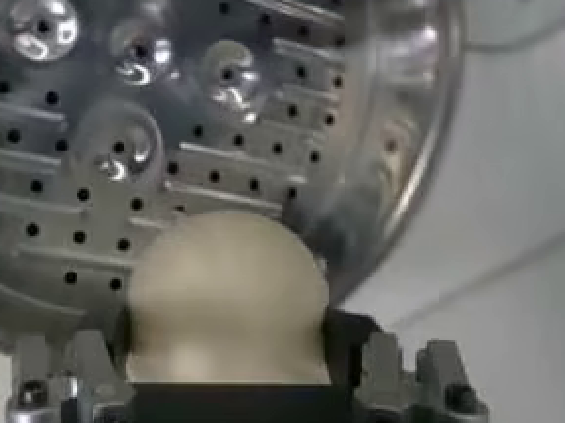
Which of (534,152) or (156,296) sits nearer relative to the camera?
(156,296)

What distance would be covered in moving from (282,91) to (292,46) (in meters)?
0.026

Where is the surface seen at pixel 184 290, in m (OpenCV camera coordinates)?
(-0.035, 0.027, 0.226)

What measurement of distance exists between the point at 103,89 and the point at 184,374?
167 millimetres

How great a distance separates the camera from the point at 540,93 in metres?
0.637

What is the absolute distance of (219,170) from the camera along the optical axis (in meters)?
0.354

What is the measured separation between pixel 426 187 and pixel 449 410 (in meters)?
0.185

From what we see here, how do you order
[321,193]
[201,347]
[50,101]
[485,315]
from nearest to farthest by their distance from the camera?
[201,347] → [50,101] → [321,193] → [485,315]

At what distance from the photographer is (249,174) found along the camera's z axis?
362mm

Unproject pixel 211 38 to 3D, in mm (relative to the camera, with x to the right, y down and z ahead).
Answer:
(-39, -94, 343)

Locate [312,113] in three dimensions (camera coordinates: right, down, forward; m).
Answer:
(0.016, -0.057, 0.375)

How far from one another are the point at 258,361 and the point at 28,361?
0.266ft

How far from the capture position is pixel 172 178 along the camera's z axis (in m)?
0.344

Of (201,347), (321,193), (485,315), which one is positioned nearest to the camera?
(201,347)

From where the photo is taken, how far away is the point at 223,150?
13.91 inches

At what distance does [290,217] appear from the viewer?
377mm

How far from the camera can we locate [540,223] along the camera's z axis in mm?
664

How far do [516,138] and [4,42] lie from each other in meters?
0.487

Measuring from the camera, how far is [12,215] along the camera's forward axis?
0.317 m

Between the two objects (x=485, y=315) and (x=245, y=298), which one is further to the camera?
(x=485, y=315)

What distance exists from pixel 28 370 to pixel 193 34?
0.225m

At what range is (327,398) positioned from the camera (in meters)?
0.163

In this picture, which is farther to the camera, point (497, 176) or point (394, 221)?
point (497, 176)
